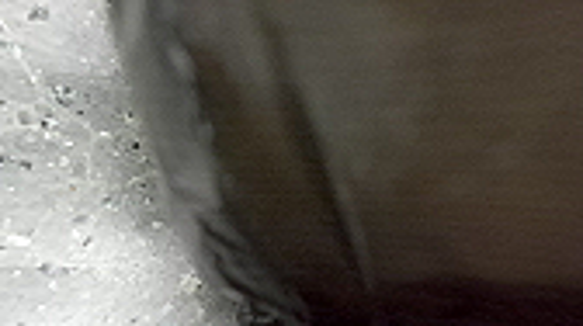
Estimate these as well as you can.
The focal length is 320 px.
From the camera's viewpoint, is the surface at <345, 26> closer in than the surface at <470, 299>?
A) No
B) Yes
B
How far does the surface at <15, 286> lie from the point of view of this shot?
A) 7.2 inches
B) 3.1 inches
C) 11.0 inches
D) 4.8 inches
D
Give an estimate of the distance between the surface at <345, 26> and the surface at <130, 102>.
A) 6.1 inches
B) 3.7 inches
B
